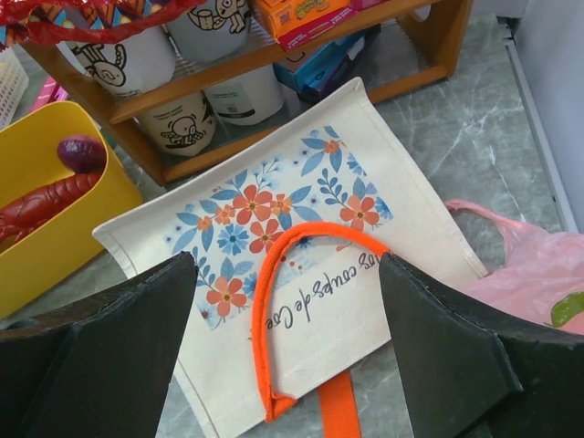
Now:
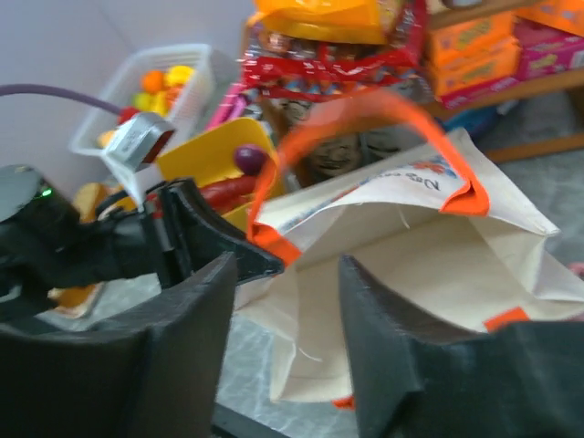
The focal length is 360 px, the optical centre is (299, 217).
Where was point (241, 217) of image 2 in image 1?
[73, 223]
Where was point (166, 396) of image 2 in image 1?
on the gripper
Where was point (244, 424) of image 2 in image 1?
out of view
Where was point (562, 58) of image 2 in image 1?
out of view
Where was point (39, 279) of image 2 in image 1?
moved
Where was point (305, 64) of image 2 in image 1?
out of view
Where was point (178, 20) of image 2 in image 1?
out of view
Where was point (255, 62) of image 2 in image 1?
out of view
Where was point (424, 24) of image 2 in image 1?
out of view
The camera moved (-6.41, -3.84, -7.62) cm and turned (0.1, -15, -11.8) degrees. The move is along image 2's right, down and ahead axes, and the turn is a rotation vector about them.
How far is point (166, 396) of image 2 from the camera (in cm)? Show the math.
Match in image 1: it moves with the camera, so can't triangulate
Estimated depth ~ 7.3 cm
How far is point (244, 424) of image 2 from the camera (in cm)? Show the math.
Match in image 1: out of view, so can't triangulate
Estimated depth ~ 51.8 cm
